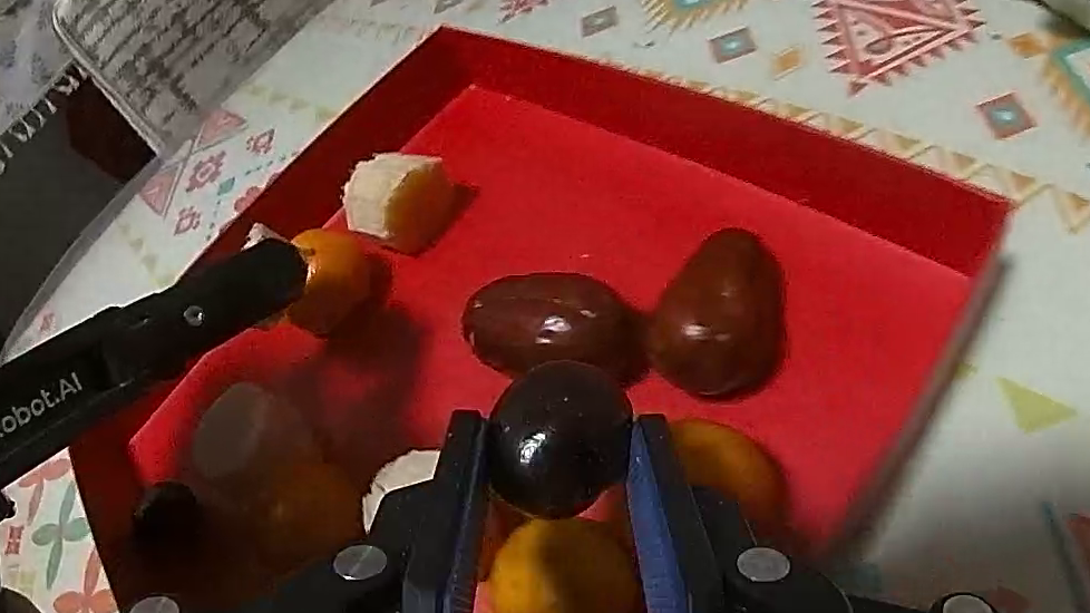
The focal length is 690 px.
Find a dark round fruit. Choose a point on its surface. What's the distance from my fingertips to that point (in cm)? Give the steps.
Where the fingertips would meet: pixel (555, 442), depth ≈ 12.9 cm
Dark round fruit: pixel (557, 433), depth ≈ 11.2 cm
Ahead = object depth - fingertip depth = 11.2 - 12.9 = -1.7 cm
Right of the fingertips ≈ 0.0 cm
Down from the fingertips ≈ -0.7 cm
Total distance = √(ahead² + right² + down²) = √((-1.7)² + 0.0² + (-0.7)²) = 1.8 cm
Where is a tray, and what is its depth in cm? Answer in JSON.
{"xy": [601, 172], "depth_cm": 23.6}
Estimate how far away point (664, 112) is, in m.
0.21
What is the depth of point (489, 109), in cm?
28.2
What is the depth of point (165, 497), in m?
0.19
